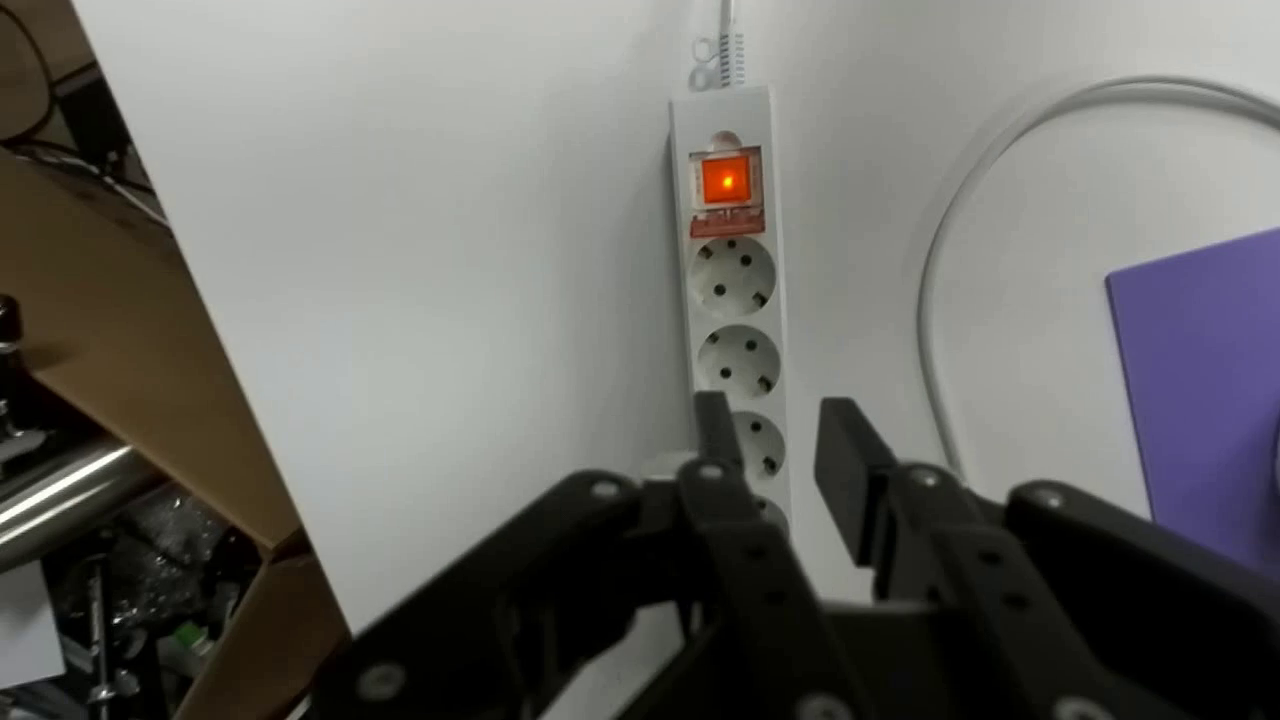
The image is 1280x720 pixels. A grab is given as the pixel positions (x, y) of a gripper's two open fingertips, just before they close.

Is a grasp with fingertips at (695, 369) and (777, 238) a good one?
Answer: No

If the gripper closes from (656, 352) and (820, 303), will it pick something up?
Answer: Yes

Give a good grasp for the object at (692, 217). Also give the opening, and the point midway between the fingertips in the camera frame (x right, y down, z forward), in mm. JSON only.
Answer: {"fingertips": [[668, 310], [805, 300]], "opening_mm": 69, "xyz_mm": [47, -30, 372]}

